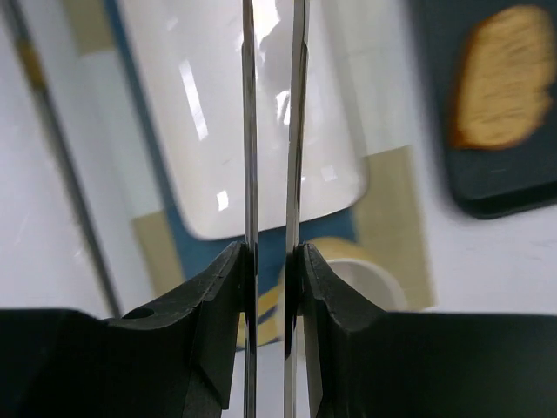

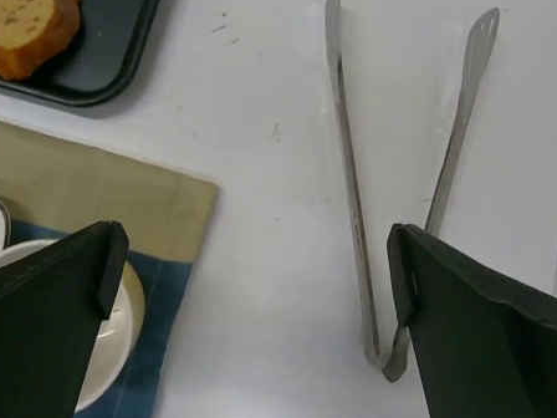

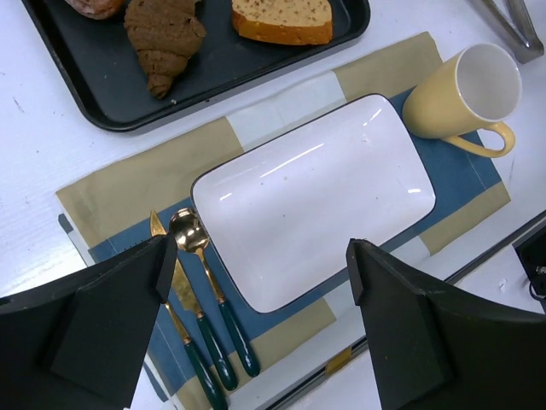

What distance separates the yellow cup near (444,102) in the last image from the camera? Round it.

0.34m

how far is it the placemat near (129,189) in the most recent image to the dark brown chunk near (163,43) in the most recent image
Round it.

0.14m

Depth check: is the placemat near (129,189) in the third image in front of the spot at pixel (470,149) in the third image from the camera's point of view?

yes

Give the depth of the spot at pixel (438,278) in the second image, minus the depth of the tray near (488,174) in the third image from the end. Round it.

-0.19m

